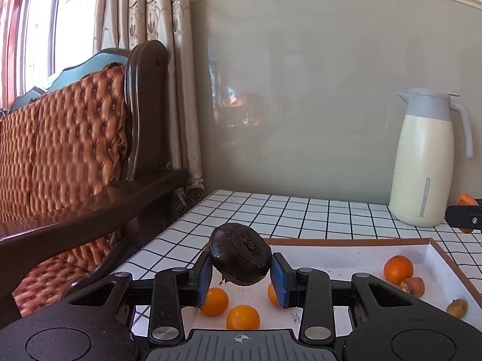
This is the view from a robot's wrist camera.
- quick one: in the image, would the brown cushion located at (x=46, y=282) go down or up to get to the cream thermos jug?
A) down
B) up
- B)
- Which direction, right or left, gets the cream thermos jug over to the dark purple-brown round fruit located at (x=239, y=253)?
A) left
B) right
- A)
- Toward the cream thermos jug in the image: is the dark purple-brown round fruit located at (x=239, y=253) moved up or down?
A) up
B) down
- A)
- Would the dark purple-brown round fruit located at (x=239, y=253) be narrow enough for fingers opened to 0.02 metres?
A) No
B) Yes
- A)
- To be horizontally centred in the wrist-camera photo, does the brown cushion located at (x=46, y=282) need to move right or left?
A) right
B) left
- A)
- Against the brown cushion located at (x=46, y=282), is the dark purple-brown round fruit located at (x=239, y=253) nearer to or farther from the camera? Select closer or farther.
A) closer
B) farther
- A)
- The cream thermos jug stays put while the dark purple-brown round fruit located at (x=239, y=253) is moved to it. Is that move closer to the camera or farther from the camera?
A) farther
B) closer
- A)
